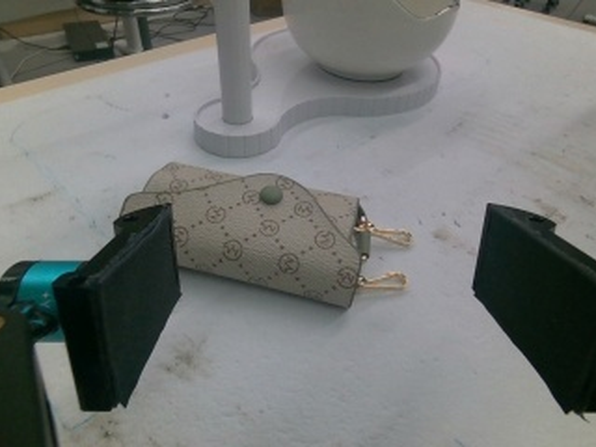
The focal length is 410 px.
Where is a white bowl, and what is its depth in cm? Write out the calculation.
Position in the image: (365, 38)
Opposite edges: (295, 40), (442, 40)
Size in pixels = 442 - 295 = 147 px
Physical size: about 10.9 cm
Depth = focal length * physical size / size in pixels = 410 * 10.9 / 147 = 30.4 cm
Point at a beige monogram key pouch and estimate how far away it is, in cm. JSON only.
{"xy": [269, 233], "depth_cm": 17.3}
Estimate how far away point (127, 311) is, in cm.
7.4
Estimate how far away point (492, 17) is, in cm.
54.6
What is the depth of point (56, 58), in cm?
197.5
